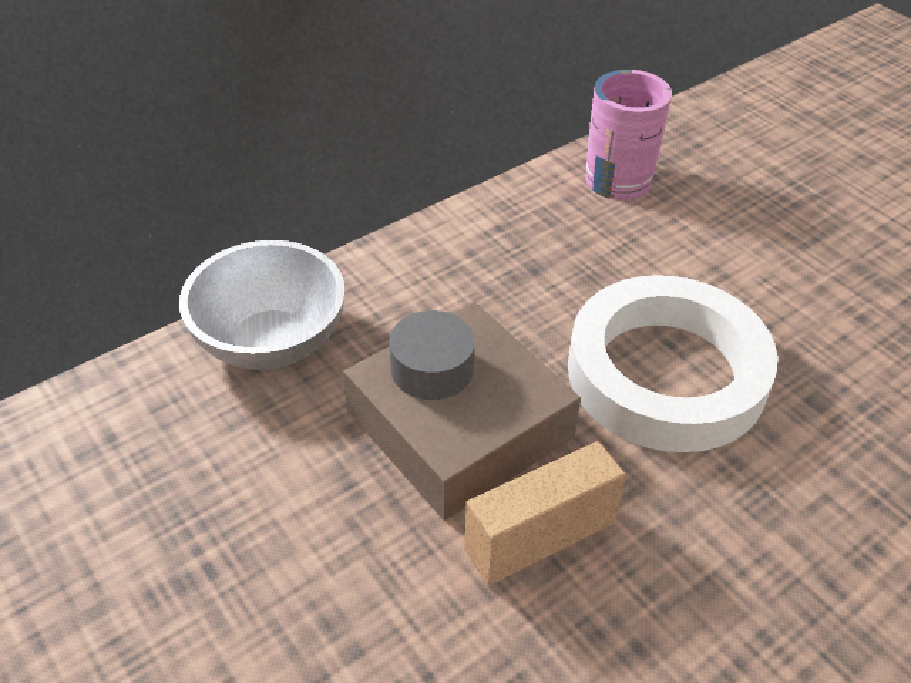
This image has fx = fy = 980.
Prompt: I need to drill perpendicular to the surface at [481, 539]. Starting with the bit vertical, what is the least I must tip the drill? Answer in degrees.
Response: 89

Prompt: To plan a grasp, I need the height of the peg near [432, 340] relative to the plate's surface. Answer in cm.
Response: 2.1

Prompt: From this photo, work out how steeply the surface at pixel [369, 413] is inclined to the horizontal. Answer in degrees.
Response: 90

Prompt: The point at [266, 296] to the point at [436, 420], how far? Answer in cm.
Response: 15.4

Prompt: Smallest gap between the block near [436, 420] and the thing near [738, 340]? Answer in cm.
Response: 1.7

